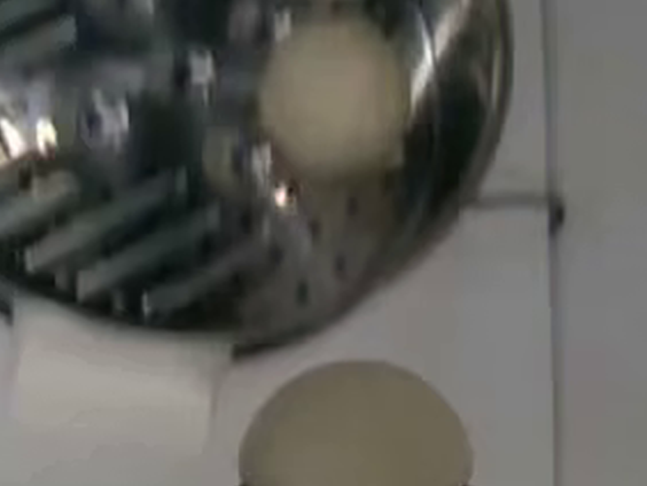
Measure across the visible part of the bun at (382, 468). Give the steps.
Actual span ≈ 7.1 cm
Edge pixels: (239, 468), (471, 468)
Span in the image = 471 − 239 = 232 px
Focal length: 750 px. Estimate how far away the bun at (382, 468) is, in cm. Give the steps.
Depth = focal length × actual span / span in the image = 750 × 7.1 / 232 = 23.0 cm
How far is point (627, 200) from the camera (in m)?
0.62
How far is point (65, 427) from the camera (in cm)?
48.2
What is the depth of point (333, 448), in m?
0.23
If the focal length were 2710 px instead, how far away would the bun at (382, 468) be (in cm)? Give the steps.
Depth = focal length × actual span / span in the image = 2710 × 7.1 / 232 = 82.9 cm
